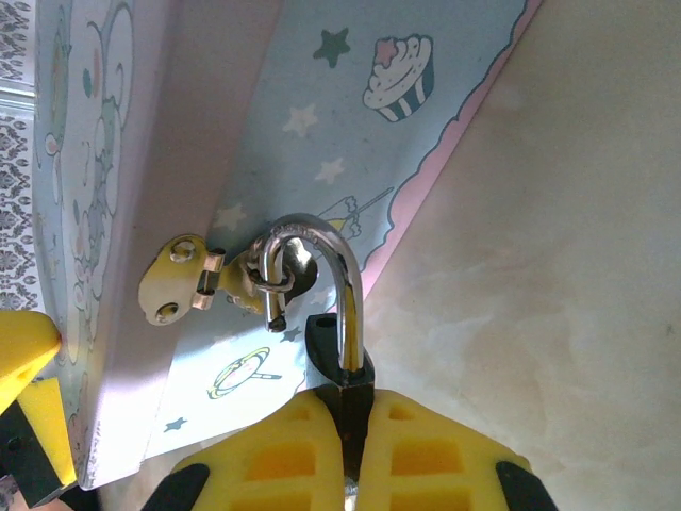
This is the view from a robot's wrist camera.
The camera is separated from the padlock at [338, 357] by 8.6 centimetres.
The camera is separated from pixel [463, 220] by 10.7 centimetres.
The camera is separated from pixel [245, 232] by 7.9 centimetres.
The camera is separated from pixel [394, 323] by 12.6 centimetres.
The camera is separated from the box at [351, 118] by 7.7 centimetres.
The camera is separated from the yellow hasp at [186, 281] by 7.5 centimetres.
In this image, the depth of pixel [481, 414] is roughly 10.5 centimetres.
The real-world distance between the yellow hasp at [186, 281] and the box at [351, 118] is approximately 4.2 centimetres.
